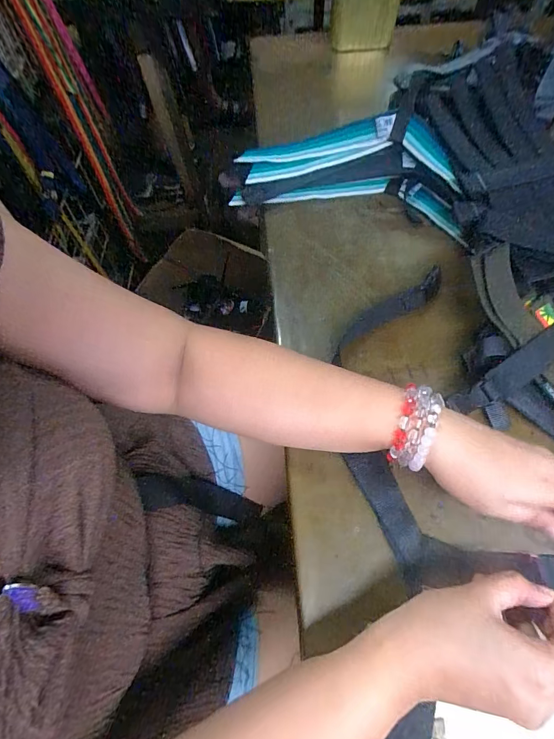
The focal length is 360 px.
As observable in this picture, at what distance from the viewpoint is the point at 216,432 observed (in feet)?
1.497

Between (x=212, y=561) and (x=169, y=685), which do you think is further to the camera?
(x=212, y=561)

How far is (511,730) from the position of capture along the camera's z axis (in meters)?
0.235

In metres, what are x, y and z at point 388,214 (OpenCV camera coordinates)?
(0.134, -0.185, 0.435)

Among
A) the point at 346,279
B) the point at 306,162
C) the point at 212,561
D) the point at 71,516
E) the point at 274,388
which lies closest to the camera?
the point at 71,516

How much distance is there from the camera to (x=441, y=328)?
353 millimetres

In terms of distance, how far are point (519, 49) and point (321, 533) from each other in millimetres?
672

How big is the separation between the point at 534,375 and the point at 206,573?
34.1 cm

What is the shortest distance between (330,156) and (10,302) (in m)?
0.391

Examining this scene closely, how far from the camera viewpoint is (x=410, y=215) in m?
0.431

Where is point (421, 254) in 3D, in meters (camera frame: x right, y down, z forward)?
(0.160, -0.127, 0.400)

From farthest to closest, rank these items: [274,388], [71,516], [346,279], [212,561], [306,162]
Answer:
[306,162]
[346,279]
[212,561]
[274,388]
[71,516]

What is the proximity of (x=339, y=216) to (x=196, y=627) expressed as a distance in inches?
17.90

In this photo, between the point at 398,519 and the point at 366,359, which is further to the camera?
the point at 366,359

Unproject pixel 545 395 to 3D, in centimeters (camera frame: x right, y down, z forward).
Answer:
(22.9, 2.3, 30.7)

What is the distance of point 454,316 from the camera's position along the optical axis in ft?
1.159

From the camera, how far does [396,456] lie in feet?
0.864

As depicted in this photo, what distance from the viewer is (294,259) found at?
0.418 meters

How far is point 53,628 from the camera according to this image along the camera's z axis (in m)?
0.174

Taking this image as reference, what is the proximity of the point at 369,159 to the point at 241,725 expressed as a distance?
0.534 m

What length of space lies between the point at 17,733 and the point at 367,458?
25.2cm

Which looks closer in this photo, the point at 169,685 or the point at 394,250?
the point at 169,685

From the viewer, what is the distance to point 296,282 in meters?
0.411
